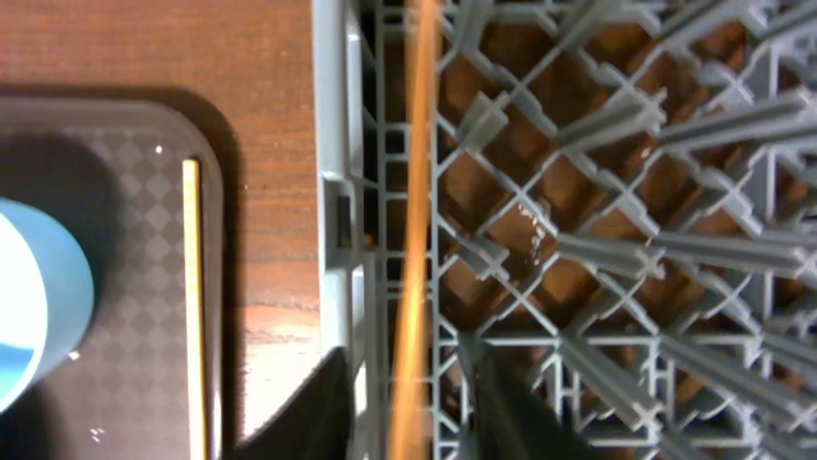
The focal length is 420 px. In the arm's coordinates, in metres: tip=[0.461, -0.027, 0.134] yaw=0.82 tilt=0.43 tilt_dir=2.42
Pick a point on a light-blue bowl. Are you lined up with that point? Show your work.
Light-blue bowl: pixel (46, 281)
Where the gripper would land: (409, 293)
Offset right in the image ≈ -0.171 m
Offset up in the image ≈ 0.009 m
Image right, in the arm's axes = (cos(yaw), sin(yaw)) = (cos(0.82), sin(0.82)) = (0.682, 0.731)
Image up, in the arm's axes = (-sin(yaw), cos(yaw)) = (-0.731, 0.682)
Move = offset right * image right + offset up * image up = -0.171 * (0.682, 0.731) + 0.009 * (-0.731, 0.682) = (-0.123, -0.119) m
Target = tip + move = (0.461, -0.027) + (-0.123, -0.119) = (0.338, -0.146) m
Distance to move = sqrt((-0.123)^2 + (-0.119)^2) = 0.171 m
Lined up (within 0.02 m)? 0.171 >= 0.02, so no
